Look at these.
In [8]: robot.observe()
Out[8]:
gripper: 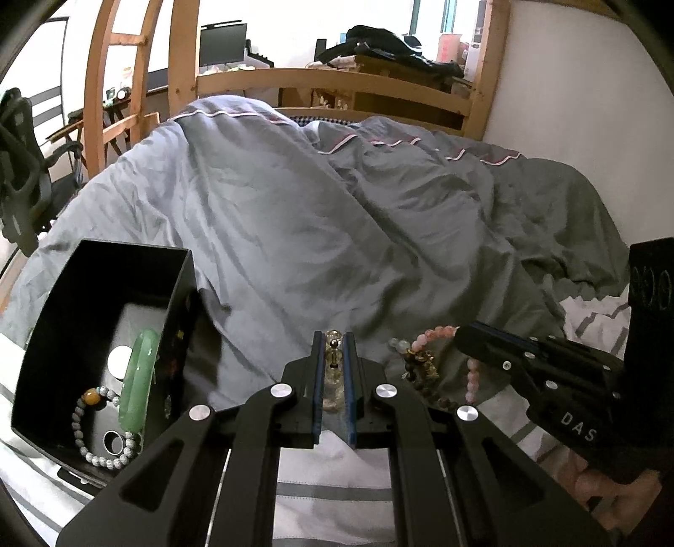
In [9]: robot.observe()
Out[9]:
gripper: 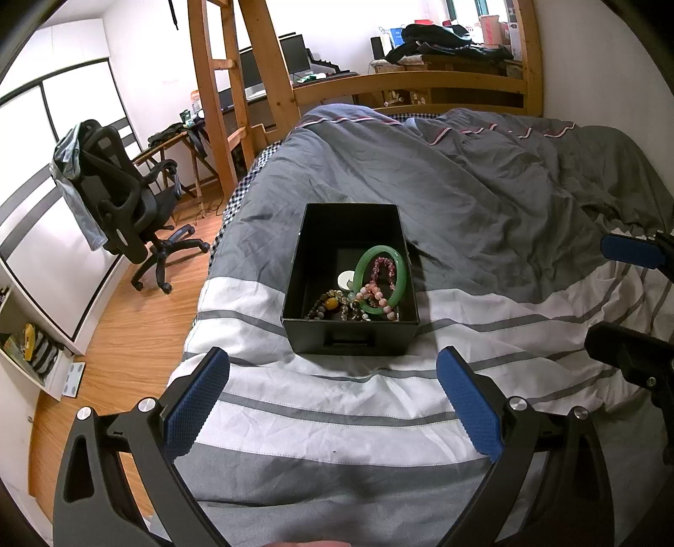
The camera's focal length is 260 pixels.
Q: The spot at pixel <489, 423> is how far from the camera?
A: 6.2 cm
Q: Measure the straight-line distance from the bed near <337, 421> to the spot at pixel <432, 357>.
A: 11.1 cm
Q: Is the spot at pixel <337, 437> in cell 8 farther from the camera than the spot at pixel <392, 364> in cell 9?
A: no
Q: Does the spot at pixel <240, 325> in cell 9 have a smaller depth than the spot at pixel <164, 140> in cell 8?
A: yes
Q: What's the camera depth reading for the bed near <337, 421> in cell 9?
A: 19.2 cm
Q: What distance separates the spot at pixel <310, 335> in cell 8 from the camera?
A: 20.5 cm
